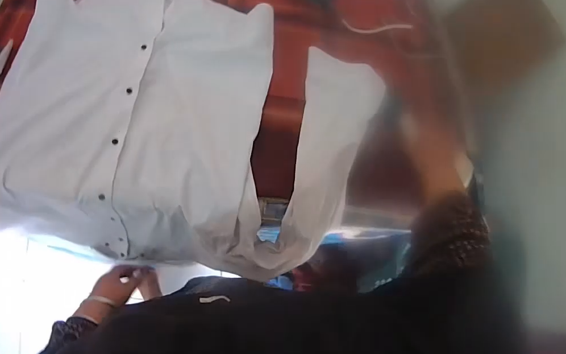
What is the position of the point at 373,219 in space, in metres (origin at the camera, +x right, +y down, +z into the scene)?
(0.153, 0.069, 0.567)

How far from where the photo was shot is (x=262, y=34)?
577 mm

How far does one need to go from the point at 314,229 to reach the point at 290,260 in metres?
0.06

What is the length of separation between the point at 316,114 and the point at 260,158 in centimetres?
11.9

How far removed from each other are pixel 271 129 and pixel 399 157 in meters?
0.27

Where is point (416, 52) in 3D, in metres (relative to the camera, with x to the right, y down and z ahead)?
(0.306, -0.266, 0.699)

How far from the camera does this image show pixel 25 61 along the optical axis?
0.45 m

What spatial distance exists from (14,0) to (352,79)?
71.9 centimetres

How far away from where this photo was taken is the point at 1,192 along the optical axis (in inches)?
17.23

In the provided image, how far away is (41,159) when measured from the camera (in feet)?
1.44

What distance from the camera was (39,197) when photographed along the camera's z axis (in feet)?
1.55

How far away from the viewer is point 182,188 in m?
0.48

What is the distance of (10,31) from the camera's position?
0.49 m

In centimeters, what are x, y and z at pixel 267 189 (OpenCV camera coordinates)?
(-2.3, 1.9, 52.1)

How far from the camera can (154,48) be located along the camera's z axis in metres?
0.53

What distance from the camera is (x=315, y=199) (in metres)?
0.52
